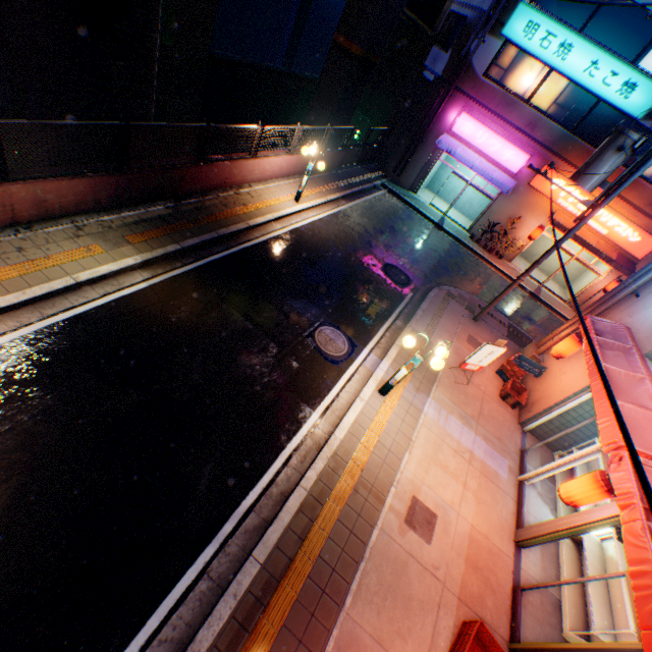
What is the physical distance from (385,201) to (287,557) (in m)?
18.3

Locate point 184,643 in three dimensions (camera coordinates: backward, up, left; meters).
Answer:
(-4.36, -4.25, 1.89)

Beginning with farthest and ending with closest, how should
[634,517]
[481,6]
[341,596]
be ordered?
1. [481,6]
2. [341,596]
3. [634,517]

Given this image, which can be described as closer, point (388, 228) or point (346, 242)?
point (346, 242)

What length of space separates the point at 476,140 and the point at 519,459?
17.5 meters

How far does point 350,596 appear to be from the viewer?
536 cm

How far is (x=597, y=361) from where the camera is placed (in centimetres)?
265

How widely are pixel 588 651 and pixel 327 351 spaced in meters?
7.07

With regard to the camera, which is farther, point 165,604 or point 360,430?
point 360,430

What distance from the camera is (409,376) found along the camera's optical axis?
954 centimetres

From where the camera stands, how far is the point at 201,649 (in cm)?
426

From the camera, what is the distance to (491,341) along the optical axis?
1310 cm

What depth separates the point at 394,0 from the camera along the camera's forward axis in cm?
1531

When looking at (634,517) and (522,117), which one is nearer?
(634,517)

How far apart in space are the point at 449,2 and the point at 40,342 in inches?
999

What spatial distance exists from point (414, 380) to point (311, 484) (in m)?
4.58

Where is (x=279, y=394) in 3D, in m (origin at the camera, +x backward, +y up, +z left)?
(-7.52, -1.59, 1.07)

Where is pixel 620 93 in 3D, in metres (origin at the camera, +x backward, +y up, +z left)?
(-15.09, 10.77, -13.65)

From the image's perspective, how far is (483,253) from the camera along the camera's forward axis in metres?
20.0

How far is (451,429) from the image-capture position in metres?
8.89

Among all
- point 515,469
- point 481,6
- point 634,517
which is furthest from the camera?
point 481,6

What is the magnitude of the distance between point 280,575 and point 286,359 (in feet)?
14.5

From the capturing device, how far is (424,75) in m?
19.5
